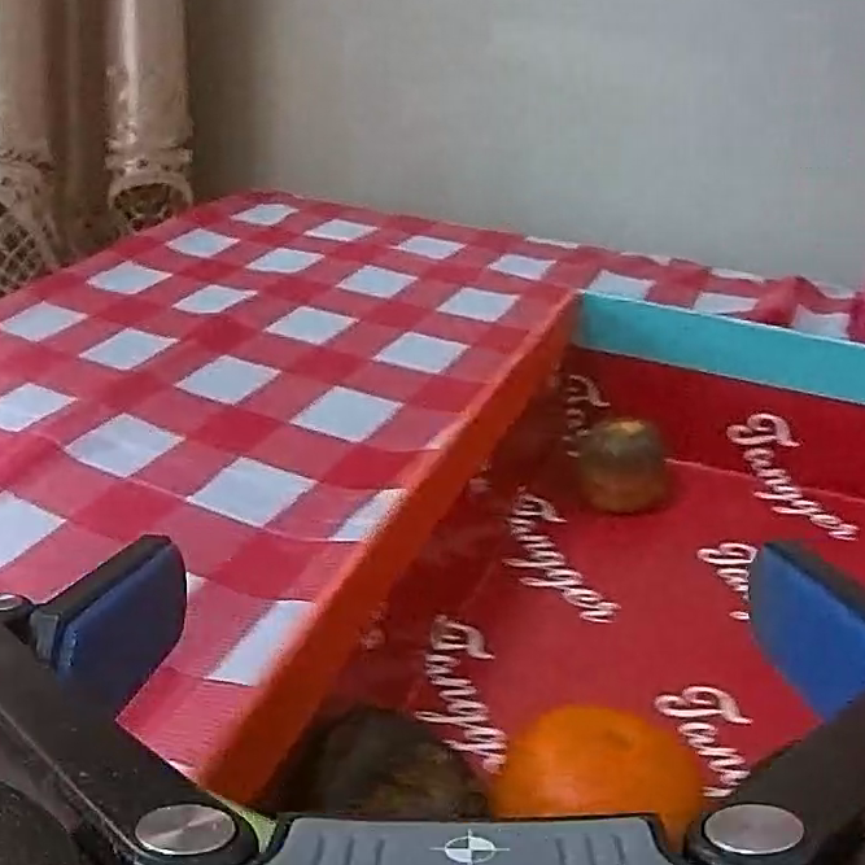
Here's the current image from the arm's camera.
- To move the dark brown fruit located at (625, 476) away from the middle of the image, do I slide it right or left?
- Right.
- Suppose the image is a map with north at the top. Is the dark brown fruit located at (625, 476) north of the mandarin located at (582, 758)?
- Yes.
